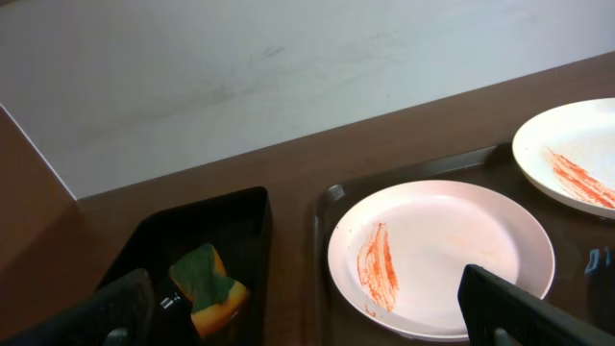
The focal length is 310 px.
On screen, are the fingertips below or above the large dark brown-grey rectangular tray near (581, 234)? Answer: Below
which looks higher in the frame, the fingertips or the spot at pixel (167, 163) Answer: The spot at pixel (167, 163)
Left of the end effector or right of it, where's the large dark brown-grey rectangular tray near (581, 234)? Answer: Right
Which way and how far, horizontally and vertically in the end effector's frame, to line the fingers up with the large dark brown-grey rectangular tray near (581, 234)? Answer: Right 238 mm, then down 93 mm
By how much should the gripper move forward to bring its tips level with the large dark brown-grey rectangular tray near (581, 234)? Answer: Approximately 148 mm
